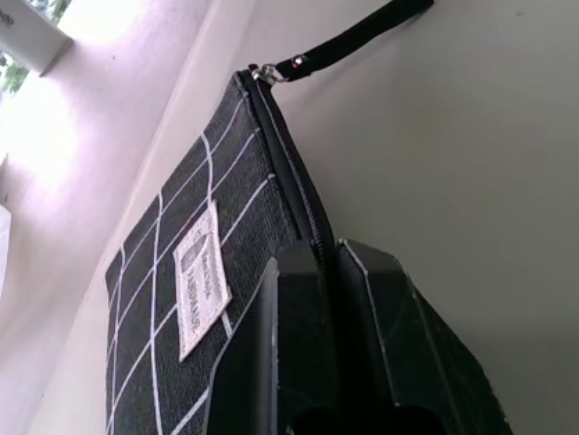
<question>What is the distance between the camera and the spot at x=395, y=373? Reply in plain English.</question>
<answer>Maybe 0.063 m.</answer>
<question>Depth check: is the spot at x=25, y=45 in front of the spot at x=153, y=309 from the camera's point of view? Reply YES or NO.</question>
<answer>NO.</answer>
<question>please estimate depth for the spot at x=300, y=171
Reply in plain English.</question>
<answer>0.140 m or so.</answer>
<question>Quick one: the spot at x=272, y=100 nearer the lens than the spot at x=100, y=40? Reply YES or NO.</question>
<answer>YES.</answer>
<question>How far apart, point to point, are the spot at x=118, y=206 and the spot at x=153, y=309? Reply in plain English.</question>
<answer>Around 0.150 m, point to point.</answer>
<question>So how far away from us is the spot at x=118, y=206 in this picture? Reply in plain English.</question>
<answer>Roughly 0.304 m from the viewpoint.</answer>
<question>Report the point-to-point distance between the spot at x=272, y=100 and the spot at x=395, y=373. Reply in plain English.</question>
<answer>Straight line: 0.128 m.</answer>
